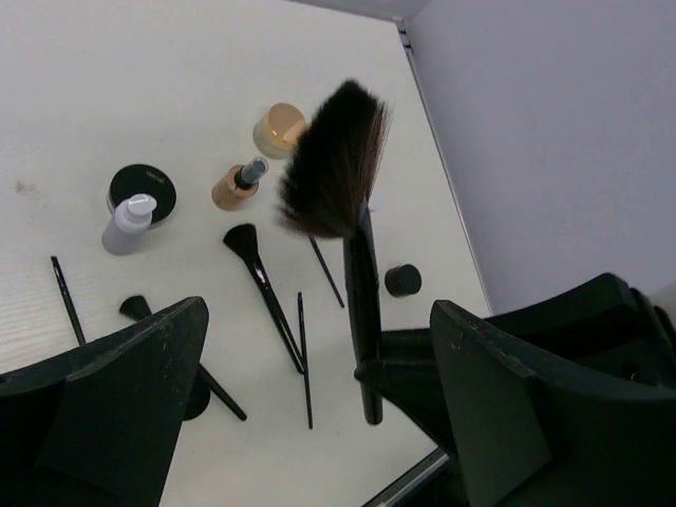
Which object, point <187, 19> or the beige bottle at <238, 185>, has more distance to the camera?
=> Point <187, 19>, I'd say.
How long would a straight line from the beige bottle at <238, 185> to the pale grey bottle at <129, 224> be?
=> That's roughly 12.8 cm.
Tell me the distance between the small black pot at <402, 279> and the tan round compact at <279, 127>.
=> Best guess: 26.2 cm.
Find the difference in distance from the camera, the small black pot at <402, 279> versus the pale grey bottle at <129, 224>.
=> I'd say 24.3 cm.
Quick one: depth of the tan round compact at <279, 127>?
=> 49.4 cm.
